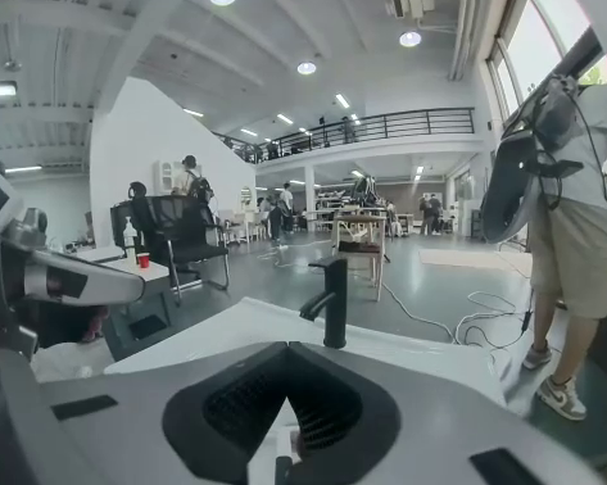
depth offset point (280, 250) relative to the faucet seen at (333, 298) = 3.43 meters.
point (325, 95) depth = 6.01 meters.
point (164, 323) / the faucet seen at (333, 298) distance = 1.15 meters.
point (164, 323)/point (330, 103) farther from lens = Point (330, 103).
front-most of point (367, 121), point (153, 254) = Point (153, 254).
